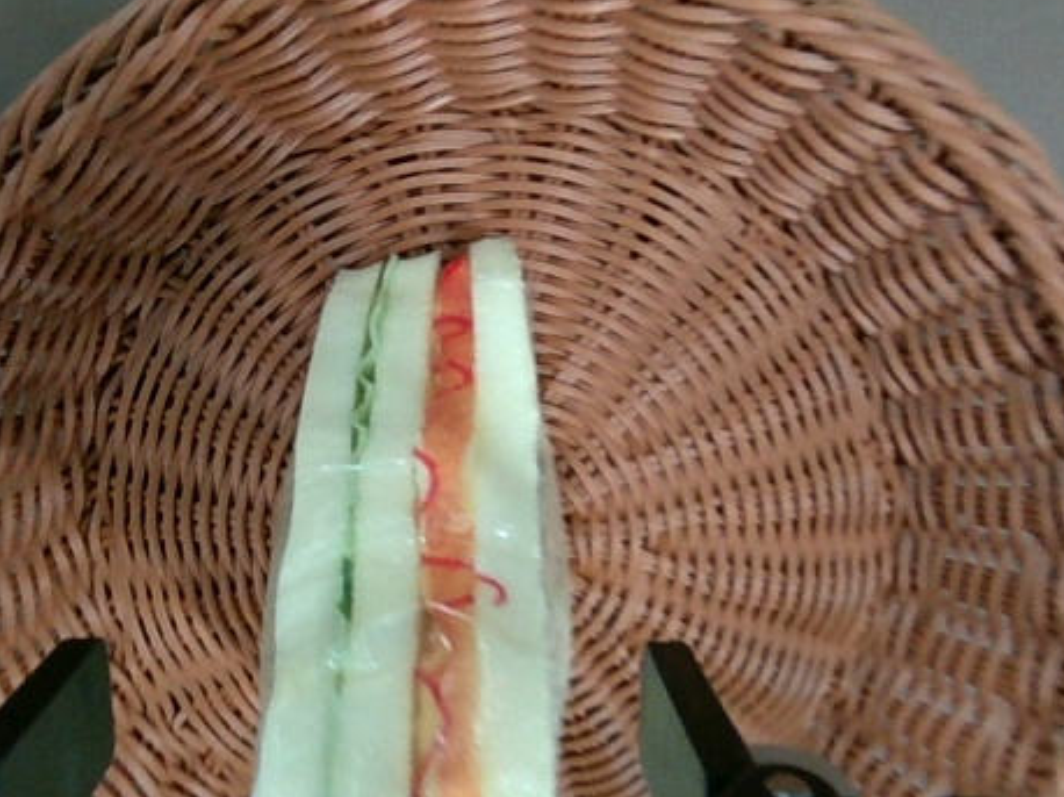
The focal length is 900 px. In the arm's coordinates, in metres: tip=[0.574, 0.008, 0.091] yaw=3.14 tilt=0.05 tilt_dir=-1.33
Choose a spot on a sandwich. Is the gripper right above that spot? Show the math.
Sandwich: pixel (419, 609)
Spot straight below the gripper: (383, 653)
Gap right in the image ≈ 0.007 m
Gap up in the image ≈ 0.009 m
Image right, in the arm's axes = (cos(yaw), sin(yaw)) = (cos(3.14), sin(3.14)) = (-1.000, 0.002)
Image up, in the arm's axes = (-sin(yaw), cos(yaw)) = (-0.002, -1.000)
Move = gap right × image right + gap up × image up = 0.007 × (-1.000, 0.002) + 0.009 × (-0.002, -1.000) = (-0.007, -0.009) m
New position = tip + move = (0.574, 0.008) + (-0.007, -0.009) = (0.567, -0.001) m
Length of the move = √((-0.007)² + (-0.009)²) = 0.011 m
Lined up (within 0.02 m)? 0.011 < 0.02, so yes
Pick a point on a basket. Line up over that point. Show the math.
Basket: pixel (816, 261)
Spot straight below the gripper: (383, 653)
Gap right in the image ≈ 0.107 m
Gap up in the image ≈ 0.069 m
Image right, in the arm's axes = (cos(yaw), sin(yaw)) = (cos(3.14), sin(3.14)) = (-1.000, 0.002)
Image up, in the arm's axes = (-sin(yaw), cos(yaw)) = (-0.002, -1.000)
Move = gap right × image right + gap up × image up = 0.107 × (-1.000, 0.002) + 0.069 × (-0.002, -1.000) = (-0.107, -0.069) m
New position = tip + move = (0.574, 0.008) + (-0.107, -0.069) = (0.467, -0.061) m
Length of the move = √((-0.107)² + (-0.069)²) = 0.127 m
Lined up to begin with (within 0.02 m)? 0.127 ≥ 0.02, so no
